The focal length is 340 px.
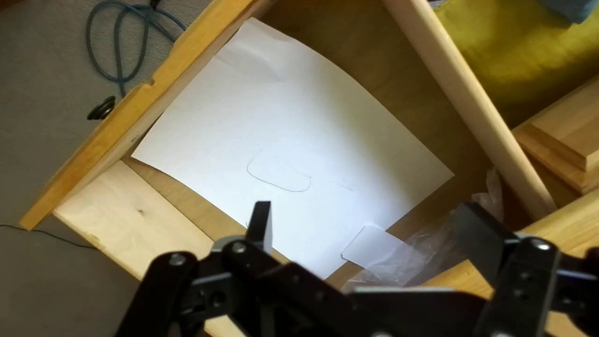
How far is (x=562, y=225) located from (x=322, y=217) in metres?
0.235

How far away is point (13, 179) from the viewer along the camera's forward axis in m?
1.153

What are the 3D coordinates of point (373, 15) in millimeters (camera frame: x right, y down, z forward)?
(65, -140, 311)

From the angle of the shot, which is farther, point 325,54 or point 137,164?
point 137,164

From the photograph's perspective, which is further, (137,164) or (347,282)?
(347,282)

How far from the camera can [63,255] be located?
1.209 meters

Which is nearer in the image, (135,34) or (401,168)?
(401,168)

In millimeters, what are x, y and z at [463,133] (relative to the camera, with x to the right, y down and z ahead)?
(168, -38, 356)

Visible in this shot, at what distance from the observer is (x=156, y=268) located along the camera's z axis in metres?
0.104

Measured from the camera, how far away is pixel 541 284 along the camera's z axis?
89mm

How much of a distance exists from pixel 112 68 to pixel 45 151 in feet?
1.255

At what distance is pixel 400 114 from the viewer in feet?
1.148

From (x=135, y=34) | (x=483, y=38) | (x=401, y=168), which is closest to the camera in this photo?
(x=401, y=168)

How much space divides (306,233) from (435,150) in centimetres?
17.5

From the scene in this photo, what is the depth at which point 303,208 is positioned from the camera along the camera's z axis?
1.324 ft

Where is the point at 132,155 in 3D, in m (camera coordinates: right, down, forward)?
(-0.187, -0.016, 0.380)

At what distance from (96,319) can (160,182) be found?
1.287 m

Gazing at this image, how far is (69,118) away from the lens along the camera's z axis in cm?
105.6

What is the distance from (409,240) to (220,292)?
339 millimetres

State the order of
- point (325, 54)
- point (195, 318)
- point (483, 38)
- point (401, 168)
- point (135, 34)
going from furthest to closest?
point (135, 34) > point (483, 38) > point (401, 168) > point (325, 54) > point (195, 318)

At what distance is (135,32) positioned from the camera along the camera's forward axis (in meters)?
0.942

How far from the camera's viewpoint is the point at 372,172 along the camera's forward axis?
38.0 cm

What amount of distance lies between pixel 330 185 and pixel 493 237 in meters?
0.263
